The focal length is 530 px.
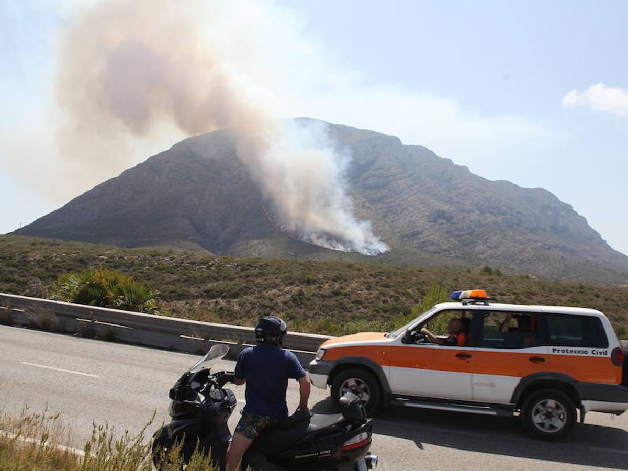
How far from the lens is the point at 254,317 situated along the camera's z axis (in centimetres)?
2305

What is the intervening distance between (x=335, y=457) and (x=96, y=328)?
10.9 metres

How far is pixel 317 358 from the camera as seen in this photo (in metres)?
7.67

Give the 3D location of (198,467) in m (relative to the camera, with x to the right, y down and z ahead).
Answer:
(-0.76, 1.53, 3.52)

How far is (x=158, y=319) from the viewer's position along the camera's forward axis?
12.5 meters

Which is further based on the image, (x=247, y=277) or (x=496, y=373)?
(x=247, y=277)

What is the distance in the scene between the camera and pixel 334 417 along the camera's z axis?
4.14 meters

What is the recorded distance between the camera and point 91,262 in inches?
1296

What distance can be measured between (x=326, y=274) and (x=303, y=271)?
58.4 inches

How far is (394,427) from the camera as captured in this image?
23.0 feet

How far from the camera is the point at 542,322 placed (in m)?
7.07

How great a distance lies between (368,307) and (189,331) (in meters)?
14.3

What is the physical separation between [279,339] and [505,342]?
4070 millimetres

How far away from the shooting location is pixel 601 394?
660cm

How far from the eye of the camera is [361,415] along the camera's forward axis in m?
4.01

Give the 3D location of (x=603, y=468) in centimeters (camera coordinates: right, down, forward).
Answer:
(324, 261, 586)

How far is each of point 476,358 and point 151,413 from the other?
438 cm

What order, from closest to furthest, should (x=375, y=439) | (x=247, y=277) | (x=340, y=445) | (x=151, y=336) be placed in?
(x=340, y=445) → (x=375, y=439) → (x=151, y=336) → (x=247, y=277)

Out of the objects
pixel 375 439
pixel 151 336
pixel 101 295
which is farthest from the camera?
pixel 101 295

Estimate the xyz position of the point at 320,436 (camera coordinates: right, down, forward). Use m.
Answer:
(0.05, 1.50, 3.94)

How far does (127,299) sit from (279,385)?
1237 cm

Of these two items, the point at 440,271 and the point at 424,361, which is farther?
the point at 440,271
